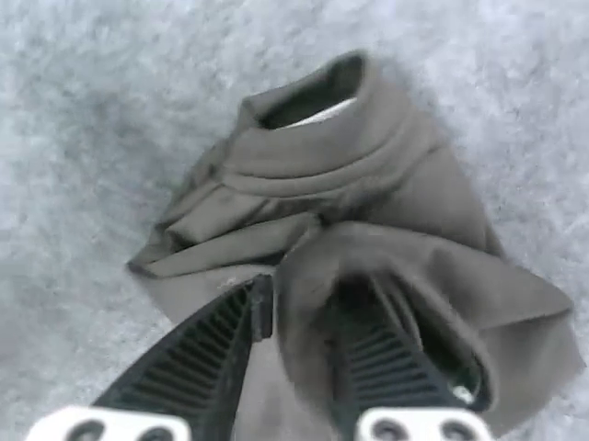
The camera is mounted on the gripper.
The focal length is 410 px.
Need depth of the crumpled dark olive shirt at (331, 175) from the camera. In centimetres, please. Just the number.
14.3
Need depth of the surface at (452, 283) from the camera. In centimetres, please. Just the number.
15.0
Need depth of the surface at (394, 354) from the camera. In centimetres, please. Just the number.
9.5
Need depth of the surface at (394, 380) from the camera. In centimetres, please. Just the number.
8.7
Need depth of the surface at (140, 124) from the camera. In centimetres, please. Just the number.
16.0
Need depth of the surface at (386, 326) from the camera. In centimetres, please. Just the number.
10.5
